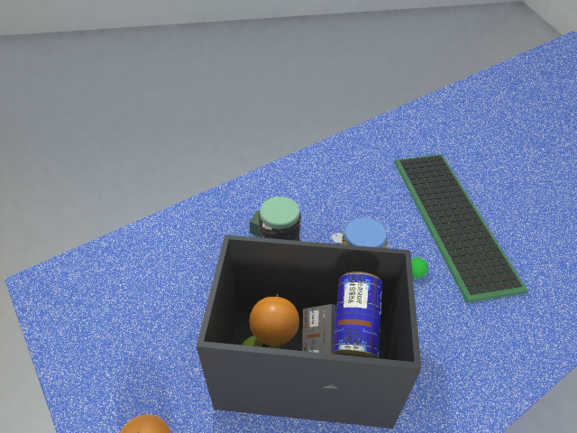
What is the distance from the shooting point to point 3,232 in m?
2.15

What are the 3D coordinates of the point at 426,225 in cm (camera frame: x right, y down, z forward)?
(31.6, 2.2, 108.4)

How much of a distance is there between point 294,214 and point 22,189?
195.9 centimetres

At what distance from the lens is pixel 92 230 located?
216.1 centimetres

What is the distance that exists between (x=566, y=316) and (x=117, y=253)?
3.036 feet

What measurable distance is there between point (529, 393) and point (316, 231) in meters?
0.51

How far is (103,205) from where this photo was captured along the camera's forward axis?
2270 mm

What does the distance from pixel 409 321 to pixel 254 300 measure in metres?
0.32

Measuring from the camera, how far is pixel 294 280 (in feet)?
2.74

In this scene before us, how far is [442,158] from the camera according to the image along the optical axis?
1.23 meters

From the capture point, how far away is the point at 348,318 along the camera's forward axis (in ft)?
2.23

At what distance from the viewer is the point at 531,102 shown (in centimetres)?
143.3

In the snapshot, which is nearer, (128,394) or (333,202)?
(128,394)

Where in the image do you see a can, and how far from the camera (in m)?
(358, 315), 0.678 m

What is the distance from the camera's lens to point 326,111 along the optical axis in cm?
281.0

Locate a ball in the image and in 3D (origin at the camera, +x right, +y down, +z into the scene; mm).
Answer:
(419, 267), at (265, 103, 959)

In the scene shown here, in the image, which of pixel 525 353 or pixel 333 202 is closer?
pixel 525 353

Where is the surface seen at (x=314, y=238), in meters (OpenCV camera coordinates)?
(0.057, 0.049, 1.060)

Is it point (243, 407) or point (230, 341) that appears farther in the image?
point (230, 341)

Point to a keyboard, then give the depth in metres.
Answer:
(459, 230), 1.056 metres
